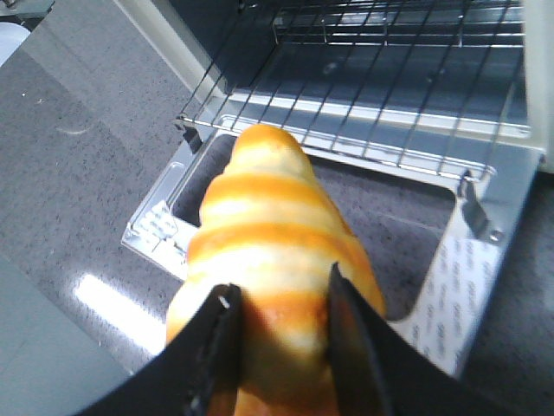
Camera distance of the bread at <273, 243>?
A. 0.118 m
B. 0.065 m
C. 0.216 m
A
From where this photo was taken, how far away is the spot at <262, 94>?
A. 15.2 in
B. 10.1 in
A
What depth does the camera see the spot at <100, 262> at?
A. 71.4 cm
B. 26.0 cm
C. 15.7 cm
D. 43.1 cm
D
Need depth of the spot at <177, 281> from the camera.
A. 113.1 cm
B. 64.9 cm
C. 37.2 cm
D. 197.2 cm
C
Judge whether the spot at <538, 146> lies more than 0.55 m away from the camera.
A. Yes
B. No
B
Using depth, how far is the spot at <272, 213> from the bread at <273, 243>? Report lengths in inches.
0.5 in
